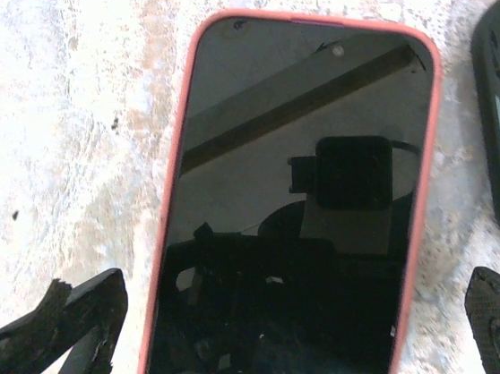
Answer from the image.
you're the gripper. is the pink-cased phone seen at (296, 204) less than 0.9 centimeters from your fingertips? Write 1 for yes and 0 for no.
0
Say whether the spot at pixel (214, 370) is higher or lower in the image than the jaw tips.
lower
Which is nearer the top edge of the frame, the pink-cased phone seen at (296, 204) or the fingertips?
the pink-cased phone seen at (296, 204)
